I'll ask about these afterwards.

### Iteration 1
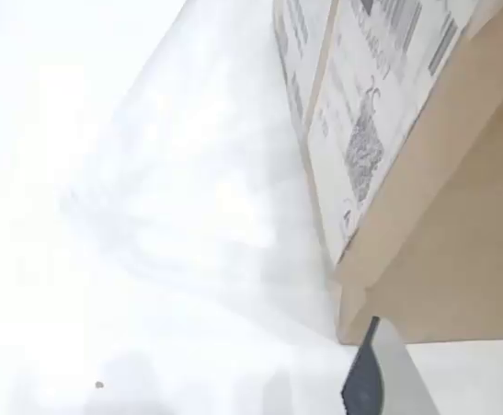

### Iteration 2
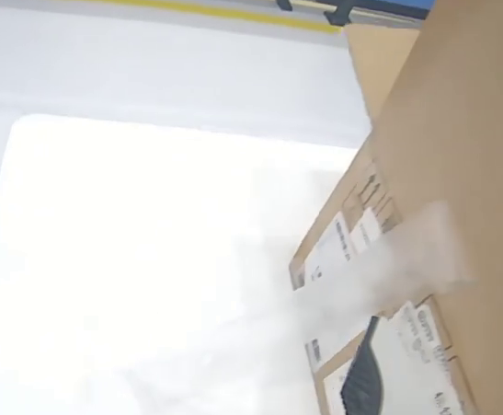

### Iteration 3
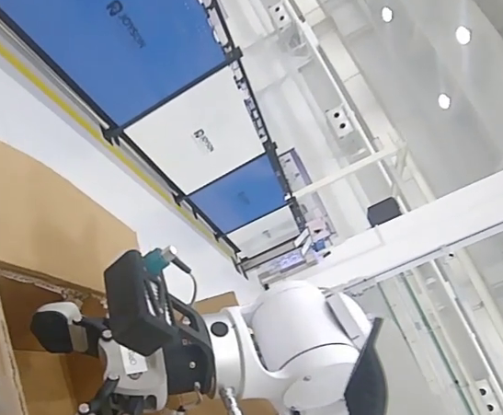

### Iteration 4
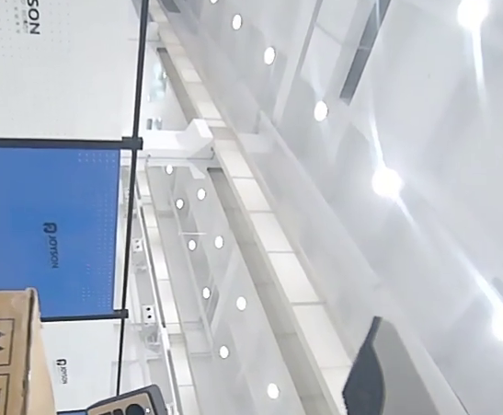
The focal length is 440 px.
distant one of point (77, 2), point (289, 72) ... Point (289, 72)
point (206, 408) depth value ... 675.1 centimetres
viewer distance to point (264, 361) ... 653.1 centimetres
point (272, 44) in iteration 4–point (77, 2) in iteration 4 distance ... 548.4 centimetres
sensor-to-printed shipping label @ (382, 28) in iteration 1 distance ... 14.8 centimetres
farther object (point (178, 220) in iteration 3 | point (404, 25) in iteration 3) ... Point (404, 25) in iteration 3
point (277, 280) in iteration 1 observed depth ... 21.4 centimetres
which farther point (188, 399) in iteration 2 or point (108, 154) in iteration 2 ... Point (108, 154) in iteration 2
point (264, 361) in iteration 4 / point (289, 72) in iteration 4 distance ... 418.5 centimetres
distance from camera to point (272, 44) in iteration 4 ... 727.4 centimetres
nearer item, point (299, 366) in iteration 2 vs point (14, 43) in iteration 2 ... Point (299, 366) in iteration 2
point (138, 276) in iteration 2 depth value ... 39.4 centimetres
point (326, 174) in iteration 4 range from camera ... 638.7 centimetres
